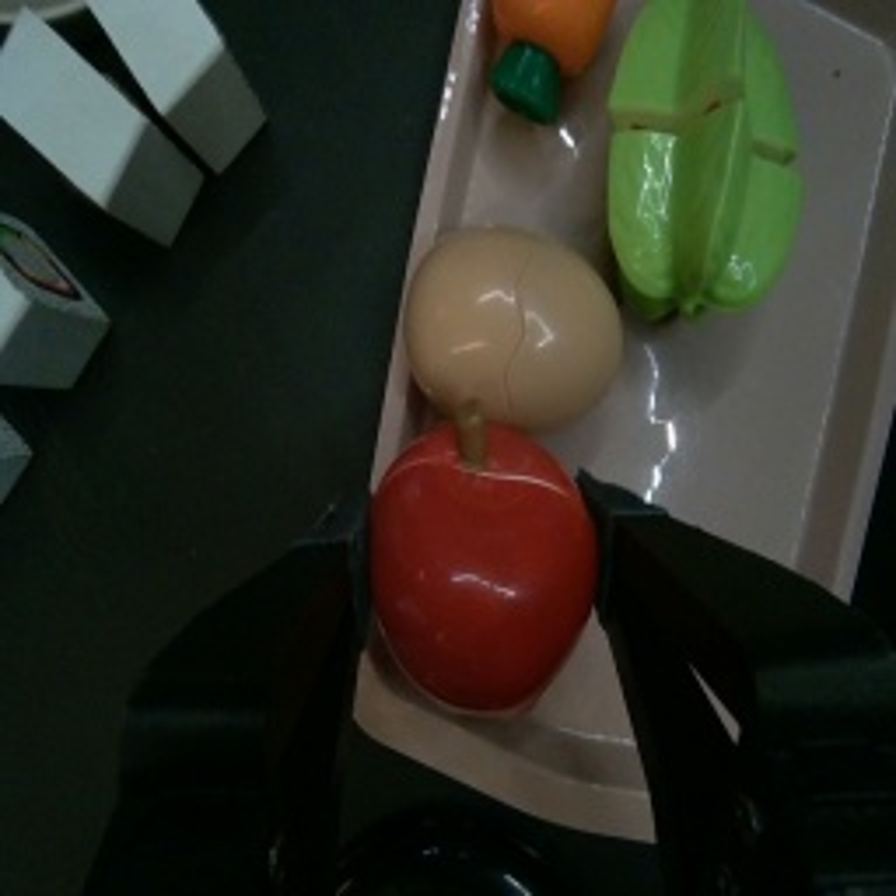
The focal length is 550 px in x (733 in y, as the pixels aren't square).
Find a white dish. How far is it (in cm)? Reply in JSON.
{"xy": [764, 432], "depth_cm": 18.2}
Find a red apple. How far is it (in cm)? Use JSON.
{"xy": [484, 579], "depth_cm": 11.1}
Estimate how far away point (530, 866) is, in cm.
18.1
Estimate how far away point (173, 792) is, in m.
0.07
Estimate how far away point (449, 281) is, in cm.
14.5
